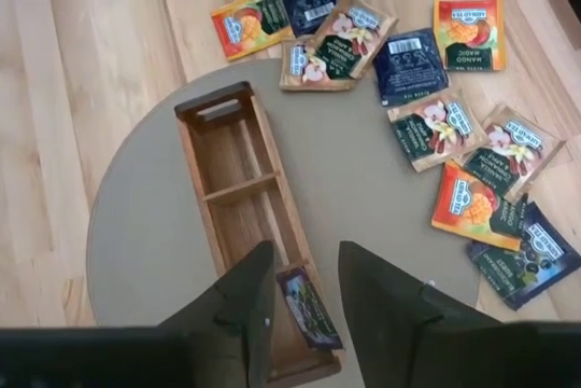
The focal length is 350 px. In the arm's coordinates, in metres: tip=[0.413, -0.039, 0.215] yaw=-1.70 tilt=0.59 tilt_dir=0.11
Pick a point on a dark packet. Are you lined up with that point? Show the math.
Dark packet: pixel (522, 273)
Going straight down, the gripper lands at: (324, 266)
Offset right in the picture ≈ 0.168 m
Offset up in the picture ≈ -0.005 m
Picture right, in the arm's axes = (cos(yaw), sin(yaw)) = (cos(-1.70), sin(-1.70)) = (-0.129, -0.992)
Picture up, in the arm's axes = (-sin(yaw), cos(yaw)) = (0.992, -0.129)
Move = offset right × picture right + offset up × picture up = 0.168 × (-0.129, -0.992) + (-0.005) × (0.992, -0.129) = (-0.027, -0.166) m
New position = tip + move = (0.413, -0.039) + (-0.027, -0.166) = (0.386, -0.205) m
Length of the move = √((-0.027)² + (-0.166)²) = 0.168 m
Lined up (within 0.02 m)? 0.168 ≥ 0.02, so no
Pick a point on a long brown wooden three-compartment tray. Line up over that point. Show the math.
Long brown wooden three-compartment tray: pixel (250, 215)
Going straight down, the gripper lands at: (324, 266)
Offset right in the picture ≈ -0.070 m
Offset up in the picture ≈ 0.047 m
Picture right, in the arm's axes = (cos(yaw), sin(yaw)) = (cos(-1.70), sin(-1.70)) = (-0.129, -0.992)
Picture up, in the arm's axes = (-sin(yaw), cos(yaw)) = (0.992, -0.129)
Move = offset right × picture right + offset up × picture up = -0.070 × (-0.129, -0.992) + 0.047 × (0.992, -0.129) = (0.056, 0.063) m
New position = tip + move = (0.413, -0.039) + (0.056, 0.063) = (0.469, 0.024) m
Length of the move = √(0.056² + 0.063²) = 0.084 m
Already lined up (within 0.02 m)? 0.084 ≥ 0.02, so no
